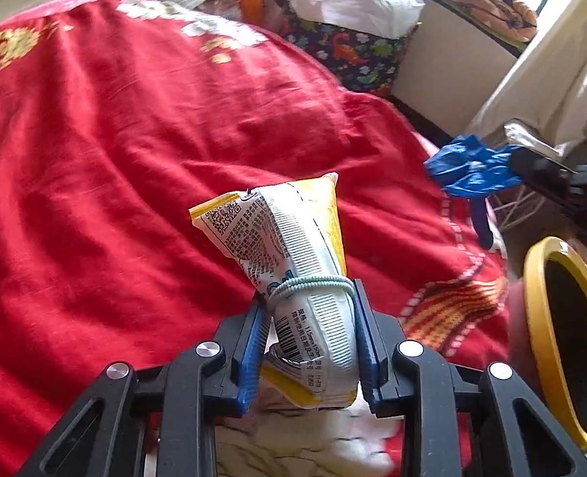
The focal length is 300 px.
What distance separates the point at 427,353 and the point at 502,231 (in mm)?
1436

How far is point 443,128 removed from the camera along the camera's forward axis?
1.291 meters

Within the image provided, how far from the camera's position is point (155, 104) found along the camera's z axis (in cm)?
18.9

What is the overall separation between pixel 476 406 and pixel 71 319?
149 mm

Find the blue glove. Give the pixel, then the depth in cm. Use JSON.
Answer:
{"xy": [468, 172], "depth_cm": 16.6}

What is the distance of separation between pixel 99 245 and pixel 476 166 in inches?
8.58

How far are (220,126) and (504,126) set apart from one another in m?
1.208

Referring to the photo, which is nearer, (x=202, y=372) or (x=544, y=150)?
(x=202, y=372)

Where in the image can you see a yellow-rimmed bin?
(566, 341)

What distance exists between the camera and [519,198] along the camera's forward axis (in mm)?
966

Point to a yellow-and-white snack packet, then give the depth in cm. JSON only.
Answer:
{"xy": [291, 248], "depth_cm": 10.2}

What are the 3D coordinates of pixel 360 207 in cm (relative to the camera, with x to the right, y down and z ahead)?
(5.0, -2.3, 21.9)

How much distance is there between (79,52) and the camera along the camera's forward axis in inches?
8.50

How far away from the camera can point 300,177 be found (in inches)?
8.65

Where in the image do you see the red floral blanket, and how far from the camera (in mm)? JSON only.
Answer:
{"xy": [110, 145], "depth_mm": 161}

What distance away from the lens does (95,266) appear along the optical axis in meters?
0.116

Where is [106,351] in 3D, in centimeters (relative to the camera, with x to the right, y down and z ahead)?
(-7.6, 4.6, 9.9)

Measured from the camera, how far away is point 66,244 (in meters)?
0.114

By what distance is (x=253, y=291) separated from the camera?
6.02 inches

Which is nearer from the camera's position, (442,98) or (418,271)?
(418,271)

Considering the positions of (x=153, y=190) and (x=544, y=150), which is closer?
(x=153, y=190)
